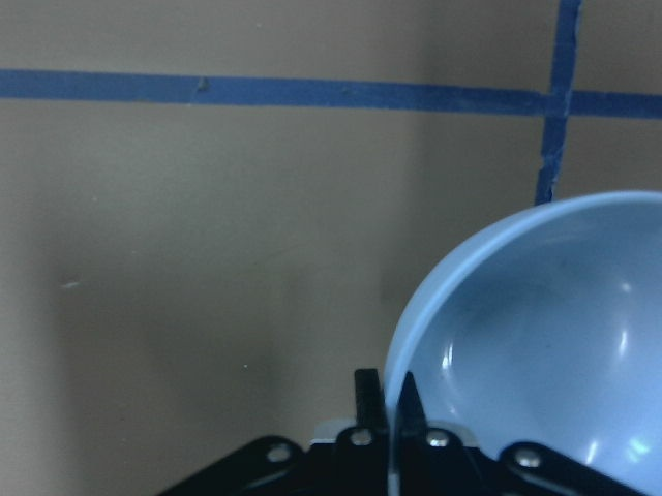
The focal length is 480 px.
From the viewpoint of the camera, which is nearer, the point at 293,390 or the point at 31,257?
the point at 31,257

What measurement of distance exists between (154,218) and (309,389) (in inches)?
3.75

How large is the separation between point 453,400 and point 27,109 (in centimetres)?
19.0

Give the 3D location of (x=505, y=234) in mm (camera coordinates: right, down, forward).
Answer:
(55, -5, 153)

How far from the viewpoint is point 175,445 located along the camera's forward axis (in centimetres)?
20.5

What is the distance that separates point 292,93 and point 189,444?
15.2 centimetres

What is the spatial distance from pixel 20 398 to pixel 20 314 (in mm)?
36

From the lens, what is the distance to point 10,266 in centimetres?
18.0

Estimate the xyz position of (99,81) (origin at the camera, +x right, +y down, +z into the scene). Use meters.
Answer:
(-0.082, -0.060, 0.169)

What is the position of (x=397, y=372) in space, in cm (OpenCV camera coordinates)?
(1.9, 3.6, 13.9)

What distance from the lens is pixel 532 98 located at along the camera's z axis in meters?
0.19

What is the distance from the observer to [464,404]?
0.19 metres

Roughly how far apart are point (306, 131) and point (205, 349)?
0.317ft

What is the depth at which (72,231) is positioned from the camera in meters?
0.18

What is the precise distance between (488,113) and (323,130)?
65mm

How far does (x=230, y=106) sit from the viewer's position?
0.576ft

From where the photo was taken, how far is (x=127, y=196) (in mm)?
179

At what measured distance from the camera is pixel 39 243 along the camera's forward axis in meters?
0.18

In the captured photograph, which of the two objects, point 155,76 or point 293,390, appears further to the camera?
point 293,390

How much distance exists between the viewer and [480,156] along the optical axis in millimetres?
191
